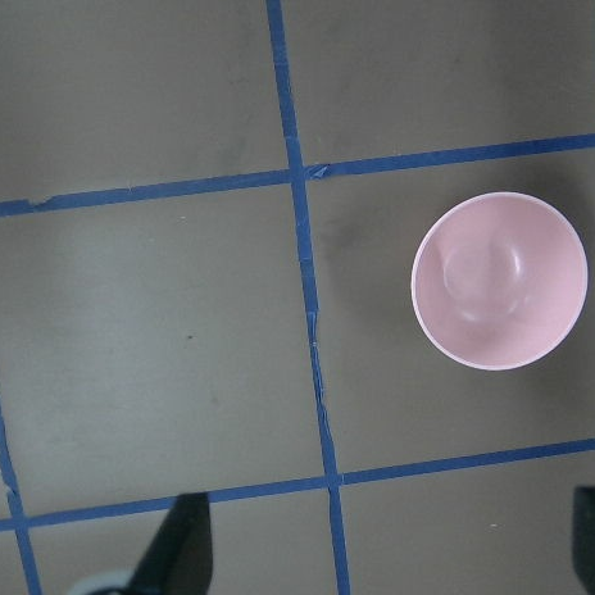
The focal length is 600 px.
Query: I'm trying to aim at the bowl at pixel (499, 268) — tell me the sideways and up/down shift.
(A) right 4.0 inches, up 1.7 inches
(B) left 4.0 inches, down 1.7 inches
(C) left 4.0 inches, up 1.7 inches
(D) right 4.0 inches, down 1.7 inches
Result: A
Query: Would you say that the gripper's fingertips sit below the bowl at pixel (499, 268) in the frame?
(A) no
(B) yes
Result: B
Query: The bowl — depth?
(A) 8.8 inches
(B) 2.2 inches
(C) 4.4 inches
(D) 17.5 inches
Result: D
